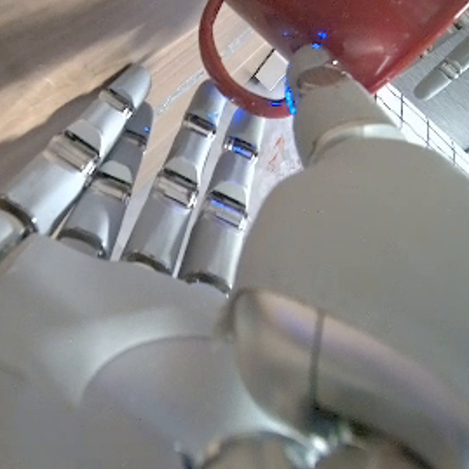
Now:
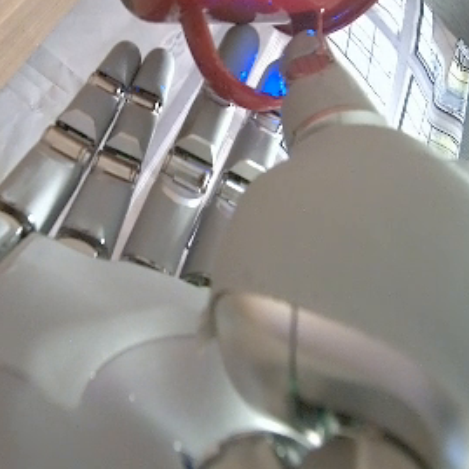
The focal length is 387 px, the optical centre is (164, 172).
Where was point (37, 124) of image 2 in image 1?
hidden
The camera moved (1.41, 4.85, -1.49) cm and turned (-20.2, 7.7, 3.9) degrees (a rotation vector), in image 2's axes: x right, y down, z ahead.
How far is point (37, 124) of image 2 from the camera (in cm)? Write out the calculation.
Same point in image 1: hidden, so can't triangulate
Depth ≈ 48.0 cm
